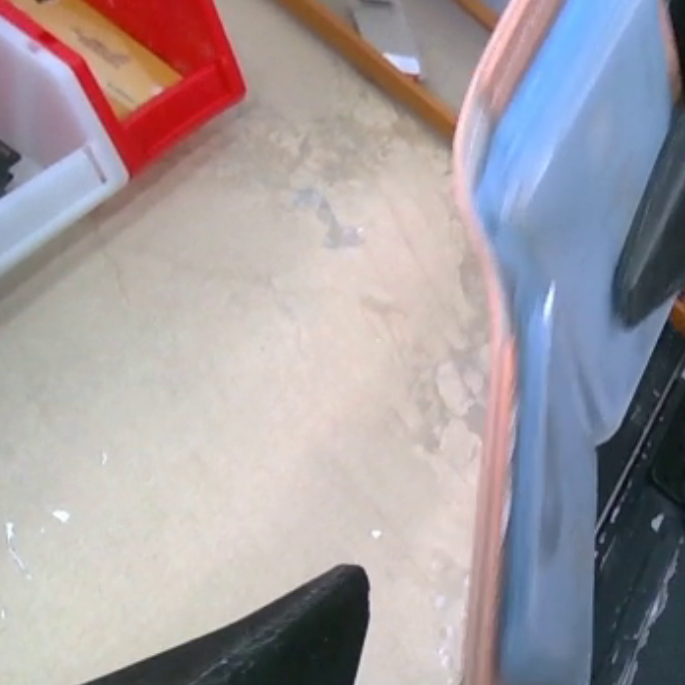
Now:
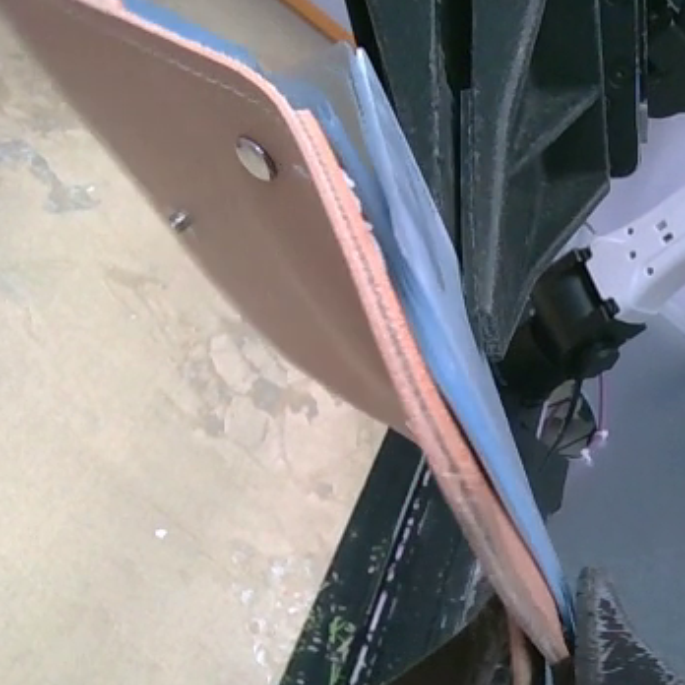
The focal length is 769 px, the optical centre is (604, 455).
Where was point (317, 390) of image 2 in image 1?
hidden
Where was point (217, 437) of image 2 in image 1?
[433, 454]
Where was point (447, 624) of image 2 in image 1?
[618, 660]
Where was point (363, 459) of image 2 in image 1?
hidden
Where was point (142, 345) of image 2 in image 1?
[382, 365]
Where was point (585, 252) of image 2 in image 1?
out of view
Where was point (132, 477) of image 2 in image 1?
[360, 481]
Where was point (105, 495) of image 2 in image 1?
[336, 493]
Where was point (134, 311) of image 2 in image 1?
[380, 336]
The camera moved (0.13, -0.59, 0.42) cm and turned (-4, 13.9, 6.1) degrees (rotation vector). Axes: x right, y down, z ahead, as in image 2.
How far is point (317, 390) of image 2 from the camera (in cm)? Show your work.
Same point in image 1: hidden, so can't triangulate
Estimated depth ≈ 55.2 cm
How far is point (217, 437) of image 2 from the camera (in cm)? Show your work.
Same point in image 1: (433, 454)
Lens distortion: small
Without the rotation = (433, 454) rotated by (4, -13.9, -6.1) degrees = (219, 428)
Parallax in y = 428 - 437 = -9 px, too small to triangulate
Estimated depth ≈ 48.2 cm
